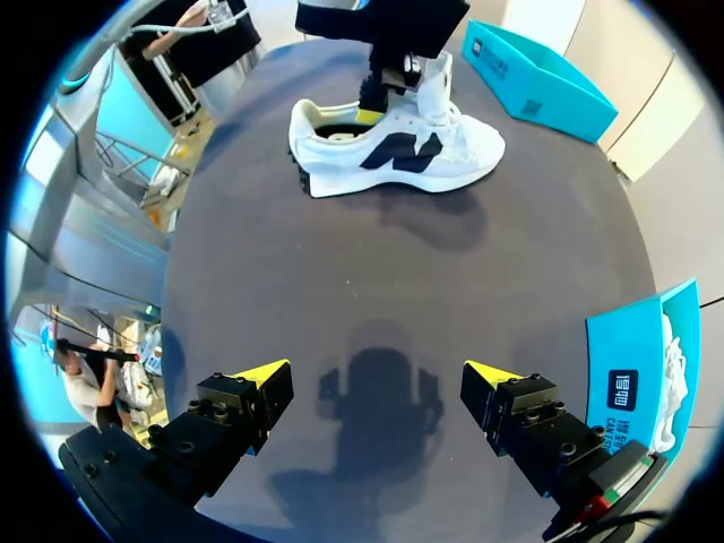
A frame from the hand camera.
[request] Camera distance of the sneaker in cm?
[reply] 23.8cm.
